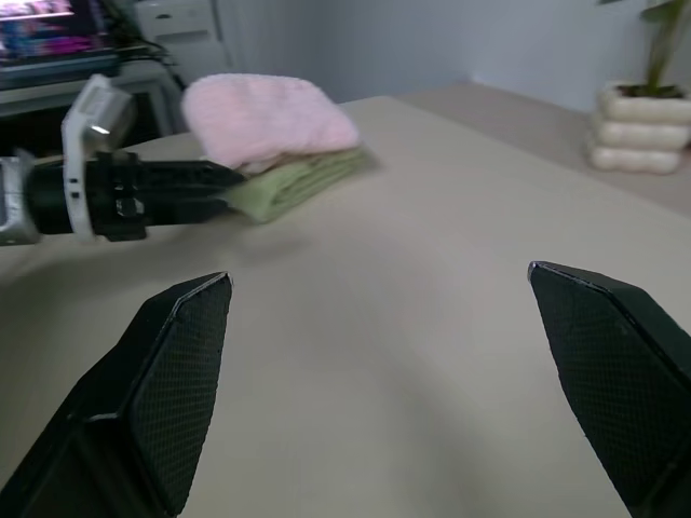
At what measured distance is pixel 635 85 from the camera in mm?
486

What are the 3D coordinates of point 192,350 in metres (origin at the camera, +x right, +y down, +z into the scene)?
(-0.026, 0.016, 0.075)

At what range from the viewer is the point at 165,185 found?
1.009ft

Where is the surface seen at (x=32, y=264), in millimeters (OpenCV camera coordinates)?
(-271, 6, 370)

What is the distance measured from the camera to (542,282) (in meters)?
0.096

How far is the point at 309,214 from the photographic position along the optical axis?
42.5cm

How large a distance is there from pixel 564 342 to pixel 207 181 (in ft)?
0.935

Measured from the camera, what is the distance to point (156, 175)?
1.008 ft

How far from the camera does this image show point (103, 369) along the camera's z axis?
0.201 ft

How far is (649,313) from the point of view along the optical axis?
0.223ft

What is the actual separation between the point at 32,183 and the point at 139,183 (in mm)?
70

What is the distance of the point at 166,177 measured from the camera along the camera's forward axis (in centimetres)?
30.9

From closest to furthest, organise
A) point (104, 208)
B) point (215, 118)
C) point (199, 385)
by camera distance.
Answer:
point (199, 385), point (104, 208), point (215, 118)

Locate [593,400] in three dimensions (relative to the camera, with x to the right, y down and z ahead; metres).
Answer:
(0.044, 0.025, 0.075)

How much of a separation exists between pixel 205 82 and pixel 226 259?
0.631ft

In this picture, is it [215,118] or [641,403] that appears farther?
[215,118]

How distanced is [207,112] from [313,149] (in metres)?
0.109

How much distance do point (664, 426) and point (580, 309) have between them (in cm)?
2.5

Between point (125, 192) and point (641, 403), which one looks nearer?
point (641, 403)

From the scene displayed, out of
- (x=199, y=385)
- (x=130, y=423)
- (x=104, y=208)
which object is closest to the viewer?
(x=130, y=423)

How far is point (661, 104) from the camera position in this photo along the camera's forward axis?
1.435ft

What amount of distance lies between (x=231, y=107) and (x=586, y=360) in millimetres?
410

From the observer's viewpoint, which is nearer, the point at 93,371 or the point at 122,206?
the point at 93,371
